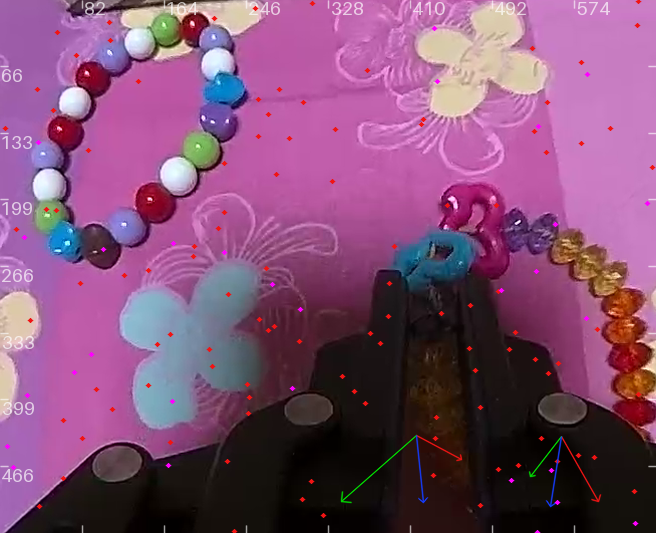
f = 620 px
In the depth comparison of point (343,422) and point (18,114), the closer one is point (343,422).
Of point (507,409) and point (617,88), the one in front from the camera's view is point (507,409).
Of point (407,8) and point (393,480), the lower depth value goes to point (393,480).
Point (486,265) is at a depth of 14 cm.
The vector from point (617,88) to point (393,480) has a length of 13 cm.
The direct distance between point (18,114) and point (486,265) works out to 14 cm.
